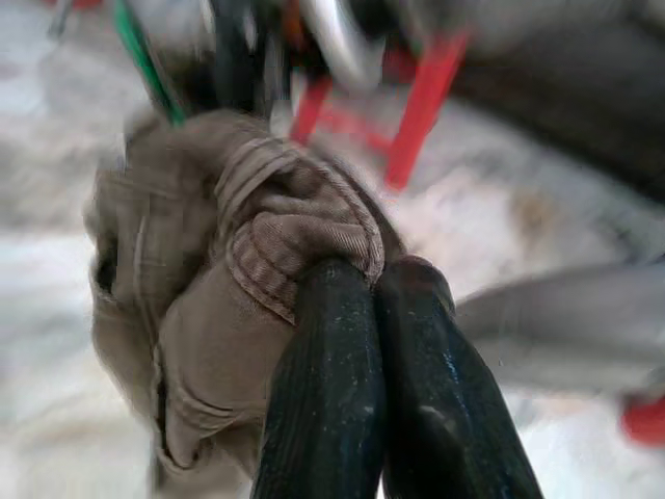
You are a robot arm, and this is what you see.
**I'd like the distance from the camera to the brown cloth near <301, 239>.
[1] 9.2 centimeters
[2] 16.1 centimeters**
1

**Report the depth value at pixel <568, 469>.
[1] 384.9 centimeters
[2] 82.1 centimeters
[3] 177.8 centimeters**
2

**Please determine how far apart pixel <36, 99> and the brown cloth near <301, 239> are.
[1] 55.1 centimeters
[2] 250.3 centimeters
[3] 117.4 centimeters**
3

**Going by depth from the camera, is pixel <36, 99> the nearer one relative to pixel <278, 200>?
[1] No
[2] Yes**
1

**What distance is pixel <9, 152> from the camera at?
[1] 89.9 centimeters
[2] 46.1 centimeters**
1

